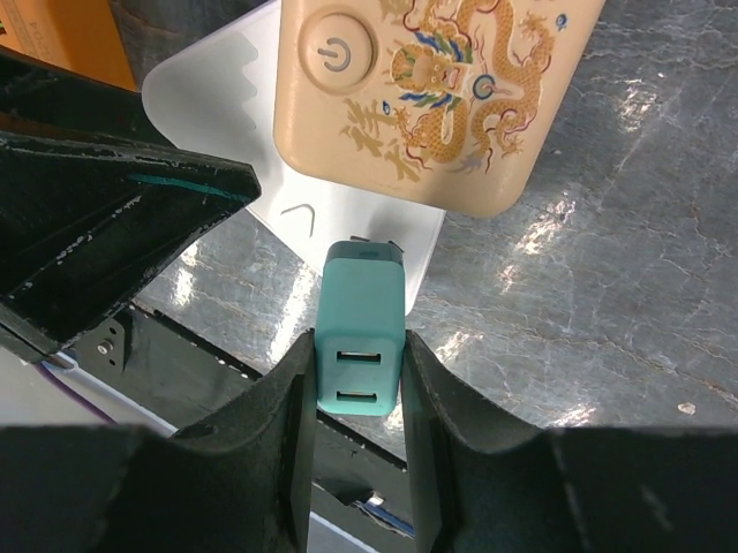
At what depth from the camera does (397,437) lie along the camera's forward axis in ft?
0.96

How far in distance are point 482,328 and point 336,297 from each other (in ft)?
0.37

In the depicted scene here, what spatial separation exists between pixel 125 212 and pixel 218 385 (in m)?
0.22

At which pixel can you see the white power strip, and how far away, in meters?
[347, 212], 0.171 meters

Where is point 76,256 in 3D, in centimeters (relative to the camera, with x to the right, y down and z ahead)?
(-8.3, -0.6, 12.9)

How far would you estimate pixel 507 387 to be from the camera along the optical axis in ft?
0.78

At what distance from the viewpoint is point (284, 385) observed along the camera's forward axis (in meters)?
0.10

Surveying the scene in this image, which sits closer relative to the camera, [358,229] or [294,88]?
[294,88]

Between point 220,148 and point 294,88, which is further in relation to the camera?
point 220,148

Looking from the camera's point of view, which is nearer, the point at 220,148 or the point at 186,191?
the point at 186,191

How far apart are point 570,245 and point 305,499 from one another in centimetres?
14.4

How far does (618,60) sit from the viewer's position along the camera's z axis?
0.15m

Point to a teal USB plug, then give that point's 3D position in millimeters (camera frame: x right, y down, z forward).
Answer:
(362,338), at (-1, 17, 125)

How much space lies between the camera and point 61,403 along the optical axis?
1.482ft

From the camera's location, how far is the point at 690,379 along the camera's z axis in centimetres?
19.7

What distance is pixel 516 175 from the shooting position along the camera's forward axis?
0.09 meters

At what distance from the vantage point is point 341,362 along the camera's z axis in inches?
5.16

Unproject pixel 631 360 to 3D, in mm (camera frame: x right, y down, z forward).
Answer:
(120, 37, 202)

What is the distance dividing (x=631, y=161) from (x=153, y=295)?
285 millimetres
